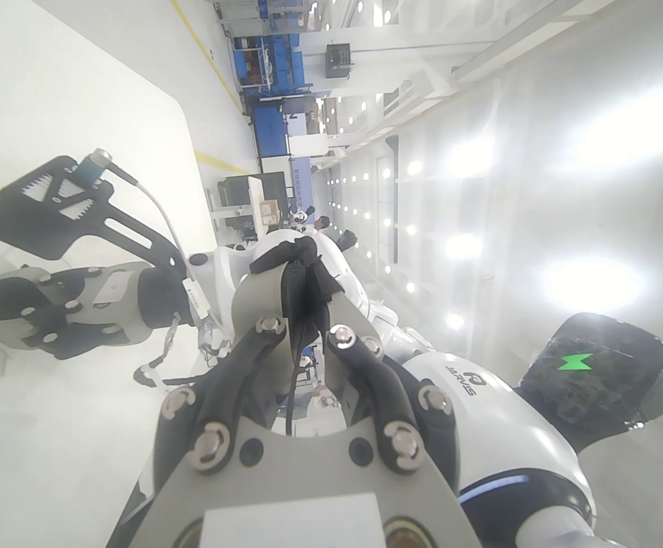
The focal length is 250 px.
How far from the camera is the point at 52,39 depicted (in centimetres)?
28.7

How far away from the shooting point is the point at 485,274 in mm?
4585

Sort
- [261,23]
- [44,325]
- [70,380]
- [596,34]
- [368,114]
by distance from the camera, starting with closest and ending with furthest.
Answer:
1. [44,325]
2. [70,380]
3. [596,34]
4. [261,23]
5. [368,114]

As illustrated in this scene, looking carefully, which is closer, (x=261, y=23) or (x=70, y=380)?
(x=70, y=380)

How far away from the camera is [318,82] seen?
16.397 feet

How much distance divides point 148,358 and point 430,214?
575.5cm

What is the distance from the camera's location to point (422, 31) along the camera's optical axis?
4.330 meters

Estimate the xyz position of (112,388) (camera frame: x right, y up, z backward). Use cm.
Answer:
(-29.5, -15.3, -32.1)

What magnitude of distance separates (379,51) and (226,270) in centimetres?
576.4

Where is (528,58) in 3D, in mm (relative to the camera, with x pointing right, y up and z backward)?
(2786, 3075, -3805)

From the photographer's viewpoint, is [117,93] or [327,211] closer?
[117,93]

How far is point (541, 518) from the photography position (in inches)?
14.32

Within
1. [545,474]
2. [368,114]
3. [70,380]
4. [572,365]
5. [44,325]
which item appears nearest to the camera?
[44,325]

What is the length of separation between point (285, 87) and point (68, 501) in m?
6.239

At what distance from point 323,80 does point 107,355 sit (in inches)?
241.06

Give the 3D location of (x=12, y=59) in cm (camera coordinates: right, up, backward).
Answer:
(-33.7, 22.6, -23.8)

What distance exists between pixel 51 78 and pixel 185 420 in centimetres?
46.5

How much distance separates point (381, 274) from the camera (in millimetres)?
6974

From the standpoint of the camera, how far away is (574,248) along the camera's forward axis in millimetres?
3551

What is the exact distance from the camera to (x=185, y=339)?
1.765ft

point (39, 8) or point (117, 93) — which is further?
point (117, 93)

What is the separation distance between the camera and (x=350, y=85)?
508.5cm

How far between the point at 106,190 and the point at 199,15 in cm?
465.4
